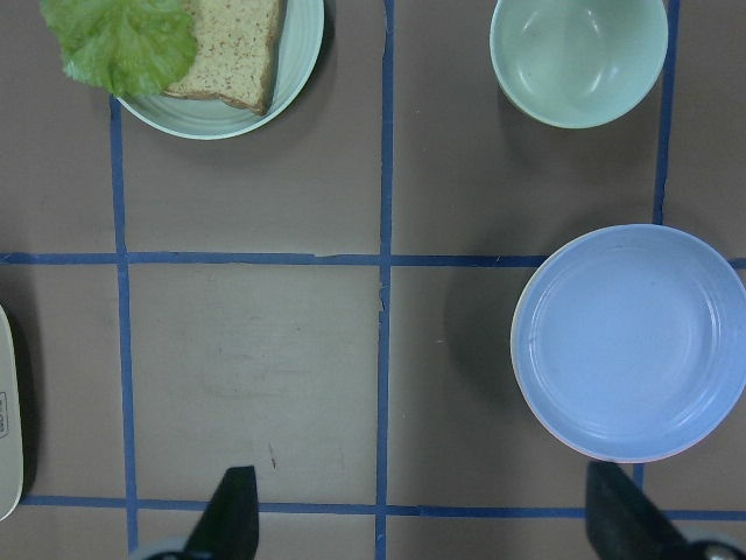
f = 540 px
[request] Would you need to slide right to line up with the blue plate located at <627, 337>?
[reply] yep
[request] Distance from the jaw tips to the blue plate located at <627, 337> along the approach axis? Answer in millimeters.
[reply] 327
